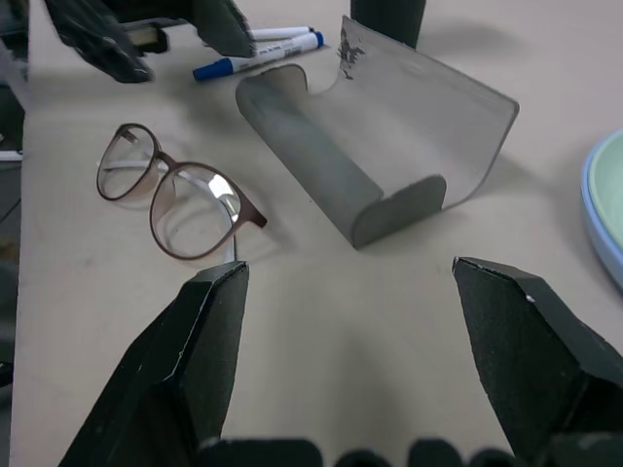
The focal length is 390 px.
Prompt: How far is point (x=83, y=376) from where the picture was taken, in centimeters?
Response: Around 14.3 centimeters

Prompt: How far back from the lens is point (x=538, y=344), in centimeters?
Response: Around 6.8 centimeters

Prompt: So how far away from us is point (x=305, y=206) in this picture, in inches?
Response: Around 8.0 inches

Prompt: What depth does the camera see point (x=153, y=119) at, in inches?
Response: Around 10.4 inches

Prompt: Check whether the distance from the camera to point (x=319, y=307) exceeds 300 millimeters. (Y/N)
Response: N

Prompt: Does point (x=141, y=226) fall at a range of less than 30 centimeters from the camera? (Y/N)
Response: Y

